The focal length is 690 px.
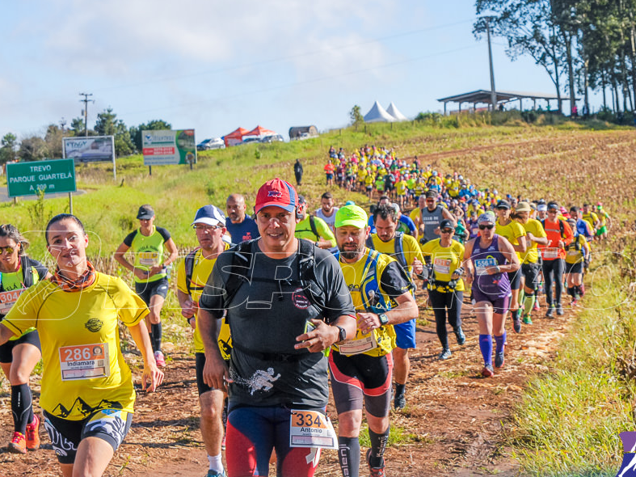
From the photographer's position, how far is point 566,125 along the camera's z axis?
60.3m

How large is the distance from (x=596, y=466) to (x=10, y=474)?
4782 mm

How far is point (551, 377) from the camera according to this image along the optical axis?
8.25 meters

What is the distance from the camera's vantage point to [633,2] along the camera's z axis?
66.7 metres

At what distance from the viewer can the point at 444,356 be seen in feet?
32.9

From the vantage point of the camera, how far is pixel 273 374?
352 centimetres

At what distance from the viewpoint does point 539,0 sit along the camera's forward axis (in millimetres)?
68550

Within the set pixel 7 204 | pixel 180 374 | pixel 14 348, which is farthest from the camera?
pixel 7 204

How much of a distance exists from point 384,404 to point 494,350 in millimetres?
5906

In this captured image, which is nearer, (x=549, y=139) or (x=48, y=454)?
(x=48, y=454)

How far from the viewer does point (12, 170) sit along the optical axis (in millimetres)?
15421

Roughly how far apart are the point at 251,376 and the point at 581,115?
236 ft

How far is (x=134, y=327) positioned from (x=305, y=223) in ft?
12.0

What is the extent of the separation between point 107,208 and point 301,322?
31.2 m

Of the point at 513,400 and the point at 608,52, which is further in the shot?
the point at 608,52

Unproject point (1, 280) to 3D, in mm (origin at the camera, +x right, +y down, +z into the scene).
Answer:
(-2812, 377, 6087)

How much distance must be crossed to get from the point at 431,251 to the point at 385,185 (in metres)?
19.4

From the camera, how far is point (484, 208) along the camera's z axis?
2364 cm

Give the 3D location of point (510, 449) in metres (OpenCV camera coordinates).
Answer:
(1.75, 1.91, 6.24)

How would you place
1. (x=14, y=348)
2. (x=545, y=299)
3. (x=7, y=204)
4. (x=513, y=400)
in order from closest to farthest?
(x=14, y=348) → (x=513, y=400) → (x=545, y=299) → (x=7, y=204)

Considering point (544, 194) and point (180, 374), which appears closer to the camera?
point (180, 374)

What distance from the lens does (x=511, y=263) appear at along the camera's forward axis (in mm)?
8935

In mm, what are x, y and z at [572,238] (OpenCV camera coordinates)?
(4893, -7, 13259)
